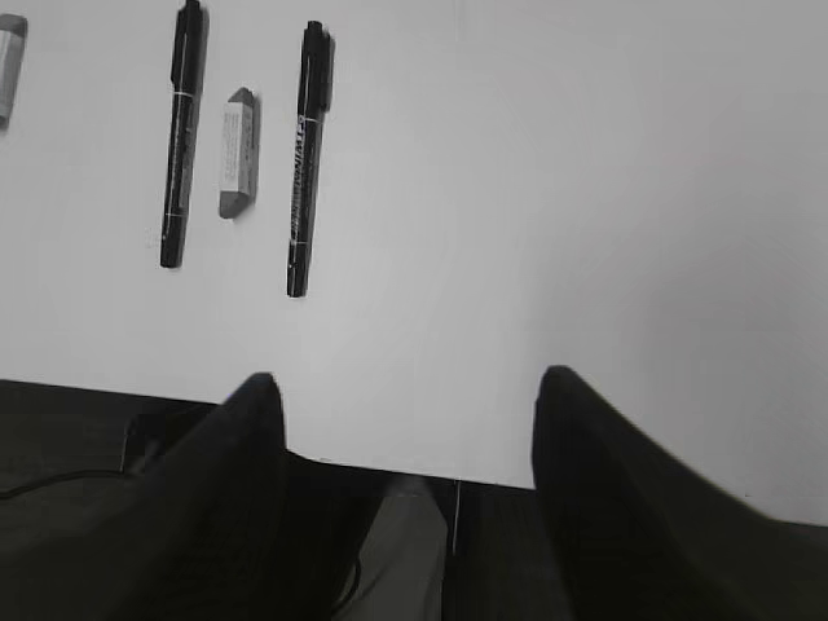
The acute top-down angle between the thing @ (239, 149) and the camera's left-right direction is 86 deg.
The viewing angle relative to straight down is 8 deg.
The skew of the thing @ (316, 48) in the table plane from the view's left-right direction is 86 deg.
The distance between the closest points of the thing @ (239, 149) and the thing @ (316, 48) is 2.1 cm.
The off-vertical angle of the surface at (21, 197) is 90 deg.
